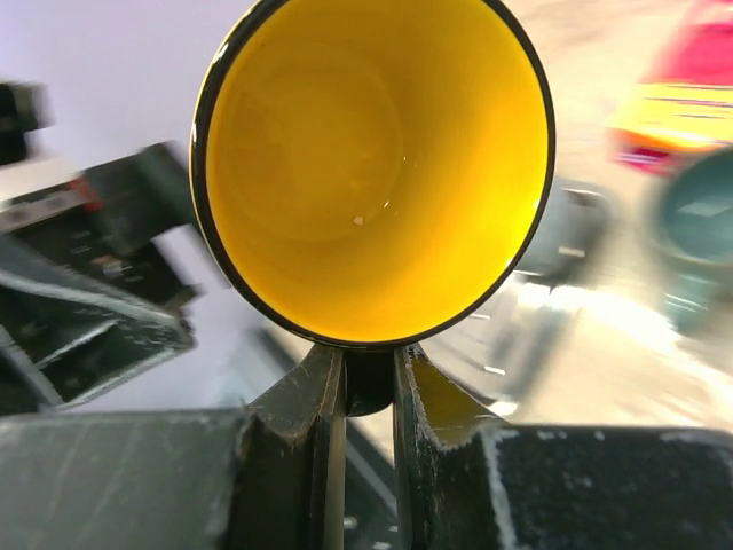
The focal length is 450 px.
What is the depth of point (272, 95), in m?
0.155
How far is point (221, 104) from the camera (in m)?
0.095
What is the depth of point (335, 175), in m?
0.177
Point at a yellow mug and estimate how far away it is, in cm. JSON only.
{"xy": [372, 136], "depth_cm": 17.4}
